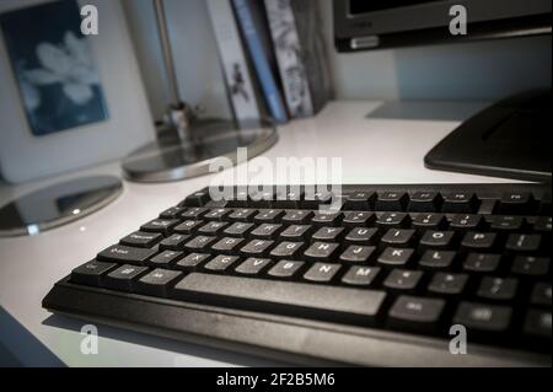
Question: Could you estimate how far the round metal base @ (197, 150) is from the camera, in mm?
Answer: About 743 mm.

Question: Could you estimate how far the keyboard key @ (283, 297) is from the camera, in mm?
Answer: About 434 mm.

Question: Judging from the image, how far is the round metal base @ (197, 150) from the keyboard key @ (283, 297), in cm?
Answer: Around 33.2 cm.

